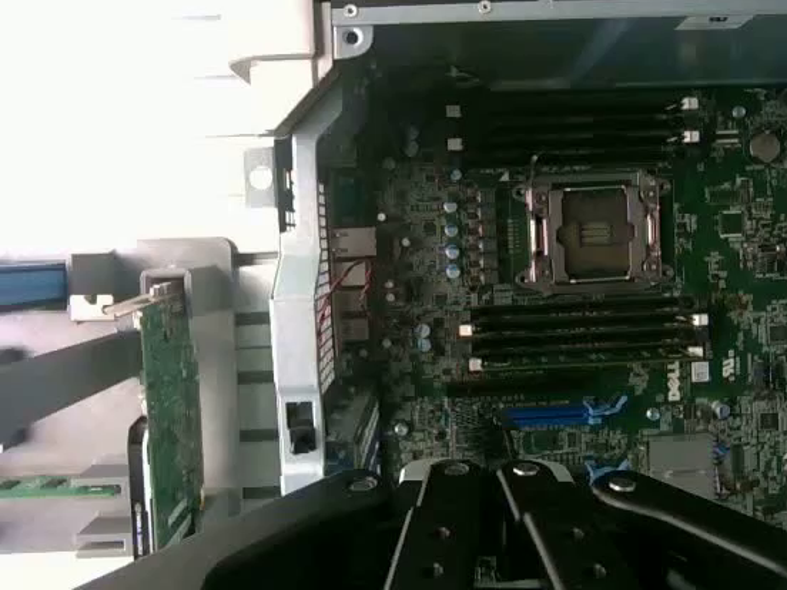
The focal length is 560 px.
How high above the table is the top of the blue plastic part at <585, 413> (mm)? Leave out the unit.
26
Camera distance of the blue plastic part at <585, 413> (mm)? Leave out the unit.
359
